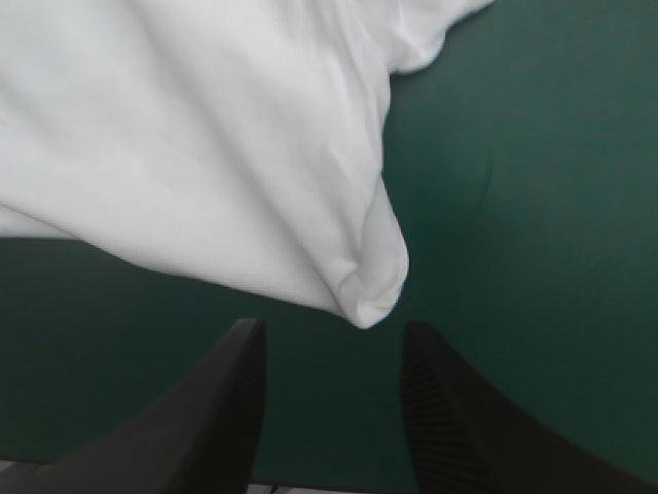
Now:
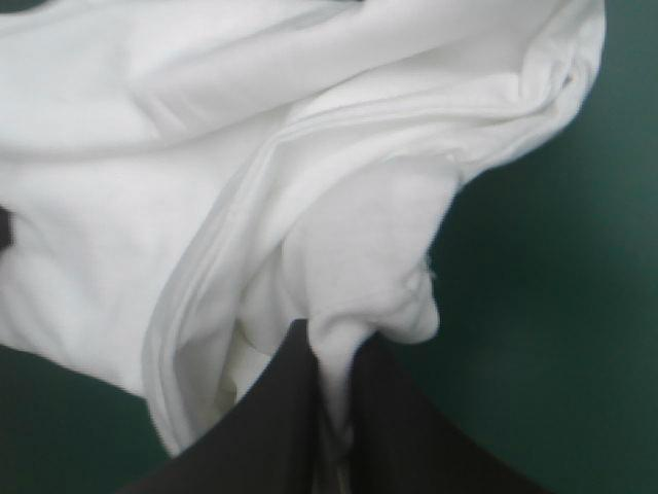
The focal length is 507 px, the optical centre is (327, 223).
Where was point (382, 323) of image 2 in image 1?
moved
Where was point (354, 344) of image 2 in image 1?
moved
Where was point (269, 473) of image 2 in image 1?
on the gripper
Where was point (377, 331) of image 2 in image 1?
on the gripper
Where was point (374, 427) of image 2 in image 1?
on the gripper
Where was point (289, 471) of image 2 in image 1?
on the gripper
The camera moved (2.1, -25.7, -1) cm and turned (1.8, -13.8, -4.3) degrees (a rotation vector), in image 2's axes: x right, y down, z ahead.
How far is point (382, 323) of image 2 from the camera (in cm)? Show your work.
Same point in image 1: it moved, so can't triangulate
Depth by eye: about 11.1 cm
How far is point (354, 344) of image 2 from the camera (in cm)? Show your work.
Same point in image 1: it moved, so can't triangulate
Depth by eye: about 10.3 cm
